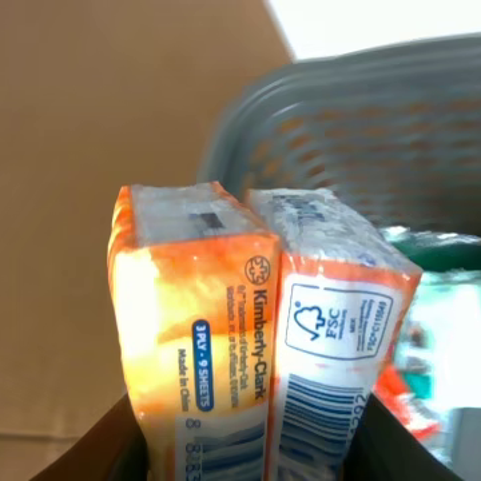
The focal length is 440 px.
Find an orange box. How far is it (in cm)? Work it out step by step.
Pixel: (193, 247)
Edges: (119, 331), (273, 331)
Size in pixels = 273 − 119 = 154 px
True size ≈ 2.3 cm
Depth = focal length × true size / size in pixels = 440 × 2.3 / 154 = 6.6 cm
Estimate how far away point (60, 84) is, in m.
0.362
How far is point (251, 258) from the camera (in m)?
0.063
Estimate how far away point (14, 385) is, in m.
0.317
